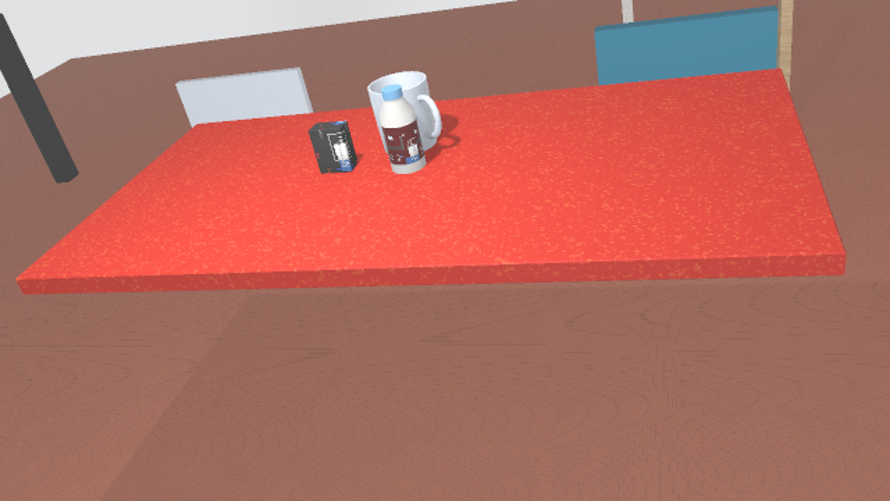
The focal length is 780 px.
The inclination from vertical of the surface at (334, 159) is 0°.
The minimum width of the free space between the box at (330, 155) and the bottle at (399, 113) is 2.6 inches.
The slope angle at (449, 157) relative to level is 0°.
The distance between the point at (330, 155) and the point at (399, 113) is 5.8 inches.
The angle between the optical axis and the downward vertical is 59°.
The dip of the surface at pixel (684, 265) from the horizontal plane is 88°.
